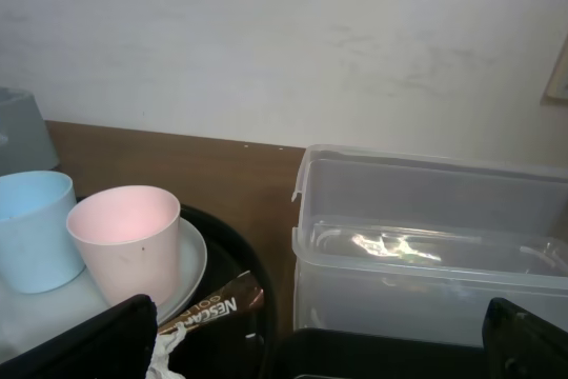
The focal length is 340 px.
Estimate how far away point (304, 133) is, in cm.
62.8
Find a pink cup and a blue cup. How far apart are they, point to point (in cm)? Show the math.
Pink cup: pixel (123, 221), depth ≈ 27.6 cm
Blue cup: pixel (32, 253), depth ≈ 26.2 cm
Difference in the image plane ≈ 6.8 cm
Depth difference = 27.6 − 26.2 = 1.4 cm
Total distance = √(difference in the image plane² + depth difference²) = √(6.8² + 1.4²) = 6.9 cm
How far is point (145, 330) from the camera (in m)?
0.090
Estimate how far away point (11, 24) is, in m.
0.558
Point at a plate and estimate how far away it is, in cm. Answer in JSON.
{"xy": [27, 319], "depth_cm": 27.0}
